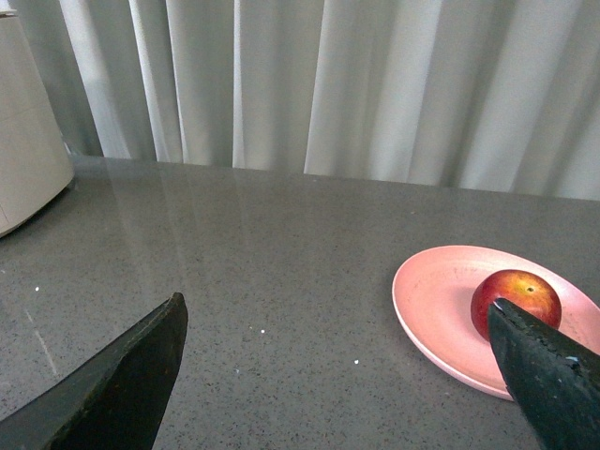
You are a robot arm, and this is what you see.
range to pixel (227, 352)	0.383 m
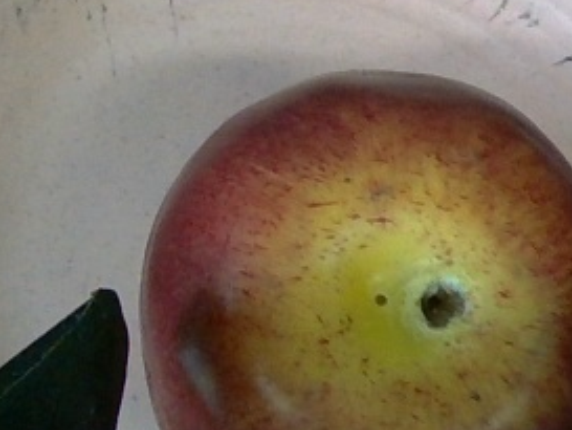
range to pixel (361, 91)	0.122 m
